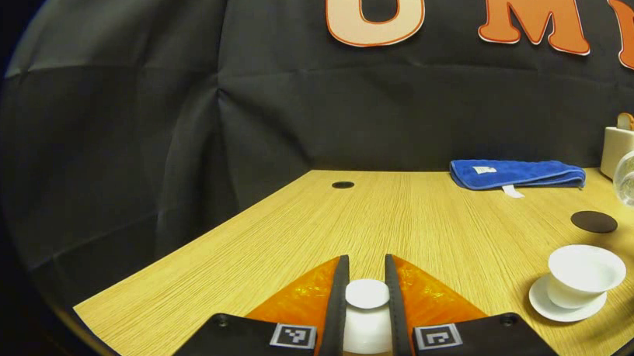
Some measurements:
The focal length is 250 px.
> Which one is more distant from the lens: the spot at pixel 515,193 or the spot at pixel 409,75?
spot at pixel 409,75
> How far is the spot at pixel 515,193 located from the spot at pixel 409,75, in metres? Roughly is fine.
0.44
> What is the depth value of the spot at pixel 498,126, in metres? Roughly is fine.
0.52
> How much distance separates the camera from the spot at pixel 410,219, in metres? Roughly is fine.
0.41
